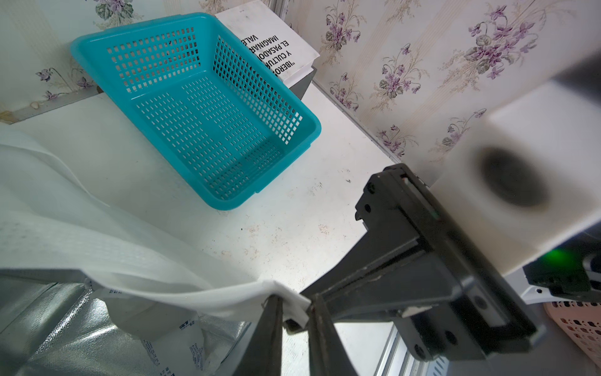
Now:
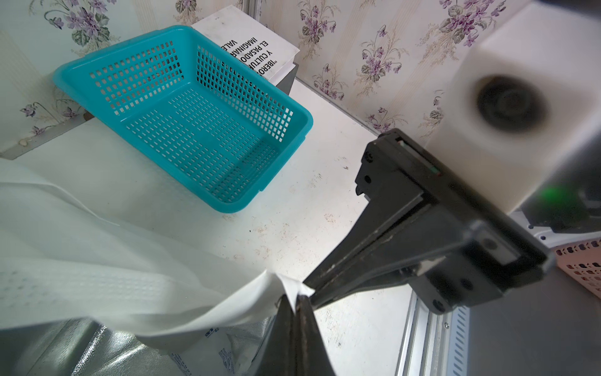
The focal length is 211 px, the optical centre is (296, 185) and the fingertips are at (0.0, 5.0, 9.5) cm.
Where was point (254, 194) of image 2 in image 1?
[250, 195]
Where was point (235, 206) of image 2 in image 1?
[228, 204]
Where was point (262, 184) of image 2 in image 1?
[259, 186]
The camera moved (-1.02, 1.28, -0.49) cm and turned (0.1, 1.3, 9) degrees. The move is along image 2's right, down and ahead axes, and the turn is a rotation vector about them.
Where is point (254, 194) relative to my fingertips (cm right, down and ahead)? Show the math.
Match in image 1: (250, 195)
Lens distortion: small
With the camera's turn undone = (250, 195) rotated by (-0.1, -1.3, -9) degrees = (247, 203)
Disparity in y = 203 - 194 = 9 px, too small to triangulate
Estimated depth: about 31.1 cm
Right of the camera = (x - centre x) * depth / focal length = (254 - 296) * 31.1 / 211 = -6.2 cm
Down from the camera = (y - centre y) * depth / focal length = (194 - 185) * 31.1 / 211 = 1.3 cm
From the fingertips = (right, down, depth) - fingertips = (-6.2, 1.3, 31.1) - (0.0, 5.0, 9.5) = (-6.2, -3.7, 21.6) cm
Between the fingers? no
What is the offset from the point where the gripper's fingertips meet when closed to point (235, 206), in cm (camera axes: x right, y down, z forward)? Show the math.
Match in image 1: (228, 204)
Lens distortion: small
With the camera's turn undone = (228, 204) rotated by (-0.1, -1.3, -9) degrees = (227, 215)
Disparity in y = 215 - 206 = 9 px, too small to triangulate
Estimated depth: about 29.2 cm
Right of the camera: about -8.5 cm
Down from the camera: about 2.7 cm
From the fingertips = (right, down, depth) - fingertips = (-8.5, 2.7, 29.2) - (0.0, 5.0, 9.5) = (-8.5, -2.3, 19.7) cm
Between the fingers? no
